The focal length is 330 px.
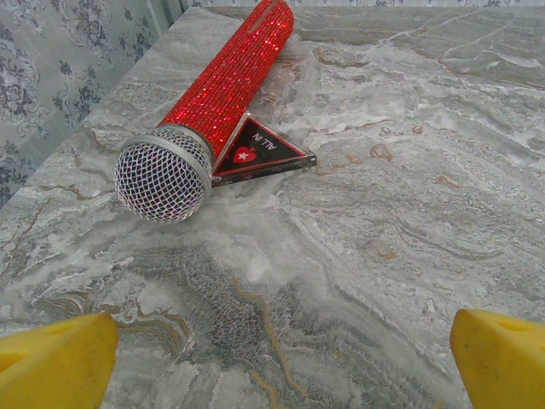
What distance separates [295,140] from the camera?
0.23 m

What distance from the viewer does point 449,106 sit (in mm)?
233

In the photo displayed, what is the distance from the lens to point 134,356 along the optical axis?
14.7 centimetres

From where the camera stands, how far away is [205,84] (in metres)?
0.21

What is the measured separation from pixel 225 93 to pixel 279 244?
0.11 meters

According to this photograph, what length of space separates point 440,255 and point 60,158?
254mm

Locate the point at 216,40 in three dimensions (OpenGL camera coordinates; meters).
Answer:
(-0.055, 0.167, -0.337)

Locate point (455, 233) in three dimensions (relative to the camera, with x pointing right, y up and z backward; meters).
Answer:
(0.095, -0.015, -0.170)

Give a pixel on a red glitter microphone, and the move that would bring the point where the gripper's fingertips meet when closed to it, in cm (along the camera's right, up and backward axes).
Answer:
[226,81], offset (-3.1, 11.6, -12.7)

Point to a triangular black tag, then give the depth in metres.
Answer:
(260, 152), 0.214 metres

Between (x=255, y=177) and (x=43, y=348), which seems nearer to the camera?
(x=43, y=348)

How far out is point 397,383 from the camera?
13.1 centimetres

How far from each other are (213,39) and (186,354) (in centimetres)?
30.5

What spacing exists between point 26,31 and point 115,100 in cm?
8.8

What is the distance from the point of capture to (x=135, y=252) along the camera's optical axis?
18.1cm

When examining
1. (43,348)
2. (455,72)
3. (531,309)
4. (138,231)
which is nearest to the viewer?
(43,348)

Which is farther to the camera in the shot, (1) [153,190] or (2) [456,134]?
(2) [456,134]

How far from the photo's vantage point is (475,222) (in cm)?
17.3

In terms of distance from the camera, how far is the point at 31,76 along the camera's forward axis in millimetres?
285
